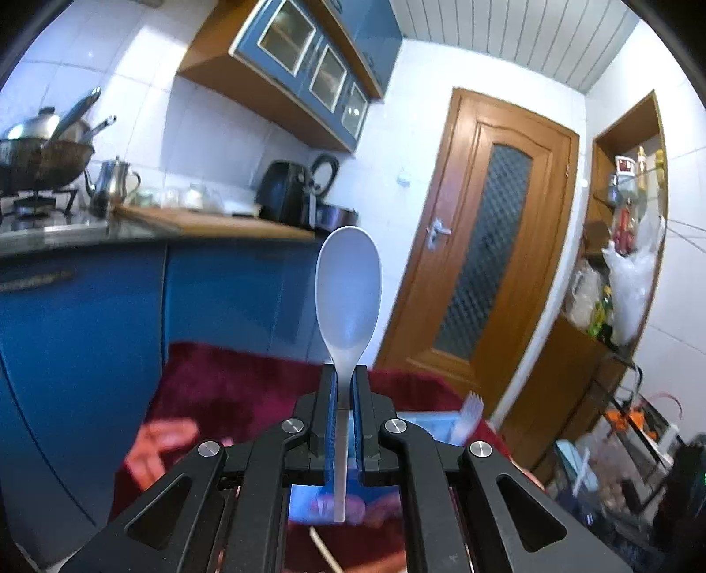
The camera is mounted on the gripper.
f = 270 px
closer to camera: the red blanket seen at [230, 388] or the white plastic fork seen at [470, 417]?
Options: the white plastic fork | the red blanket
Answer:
the white plastic fork
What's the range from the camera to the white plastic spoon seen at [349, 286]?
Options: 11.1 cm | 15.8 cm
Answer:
11.1 cm
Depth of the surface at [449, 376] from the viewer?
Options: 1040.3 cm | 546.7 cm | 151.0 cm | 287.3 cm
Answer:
151.0 cm
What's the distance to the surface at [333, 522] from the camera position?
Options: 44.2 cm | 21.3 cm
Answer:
21.3 cm
